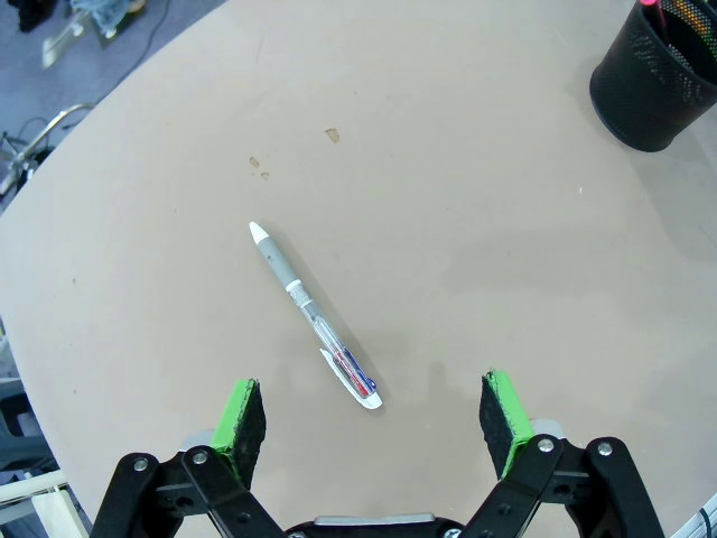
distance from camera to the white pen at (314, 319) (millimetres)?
244 mm

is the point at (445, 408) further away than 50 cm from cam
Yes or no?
No

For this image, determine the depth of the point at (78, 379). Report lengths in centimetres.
27.4 cm

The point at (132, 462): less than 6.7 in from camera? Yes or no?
Yes

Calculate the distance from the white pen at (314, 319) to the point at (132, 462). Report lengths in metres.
0.161 m

